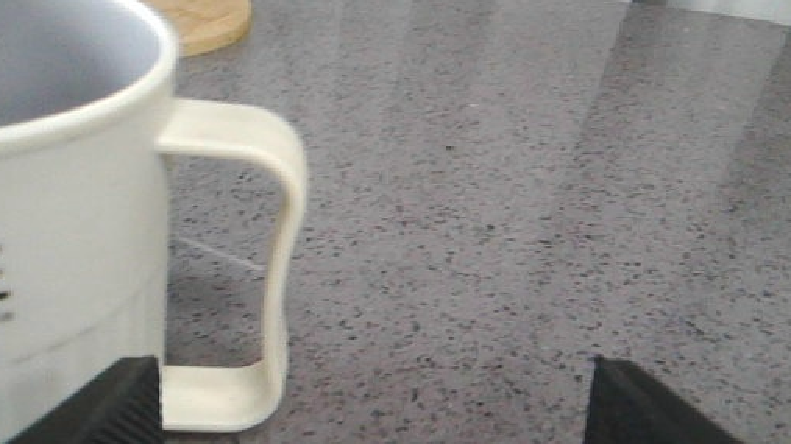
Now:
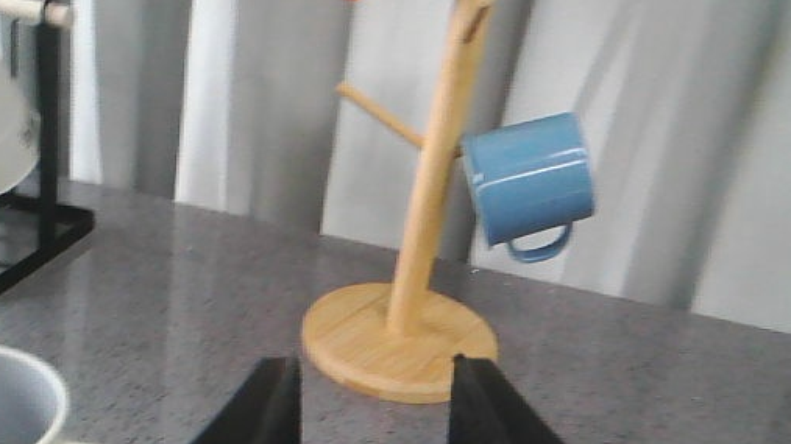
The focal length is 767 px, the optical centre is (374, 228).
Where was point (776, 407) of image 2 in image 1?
[577, 55]
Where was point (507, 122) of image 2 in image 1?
out of view
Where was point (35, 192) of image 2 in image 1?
out of view
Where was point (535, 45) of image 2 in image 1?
out of view
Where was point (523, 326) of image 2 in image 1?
out of view
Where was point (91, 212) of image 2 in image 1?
out of view
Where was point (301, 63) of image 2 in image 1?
out of view
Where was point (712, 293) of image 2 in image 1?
out of view
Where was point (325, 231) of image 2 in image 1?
out of view
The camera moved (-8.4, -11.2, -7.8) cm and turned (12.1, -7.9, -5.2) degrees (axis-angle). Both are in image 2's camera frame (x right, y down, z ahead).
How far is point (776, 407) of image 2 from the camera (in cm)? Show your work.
In image 1: (577, 55)
Lens distortion: small
With the camera's turn undone = (577, 55) rotated by (-12.1, 7.9, 5.2) degrees = (697, 240)
Disparity in y = 240 − 407 = -167 px
Pixels from centre = 240 − 228 = 12 px
Depth = (focal length × move down − pixels from centre × move ahead) ÷ disparity = (767 × (-11.2) − 12 × (-7.8)) ÷ (-167) = (-8590.4 − (-93.6)) ÷ (-167) = -8496.8 ÷ (-167) = 50.9 cm
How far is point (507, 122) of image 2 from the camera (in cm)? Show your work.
In image 1: out of view, so can't triangulate
Depth by eye ≈ 61.4 cm
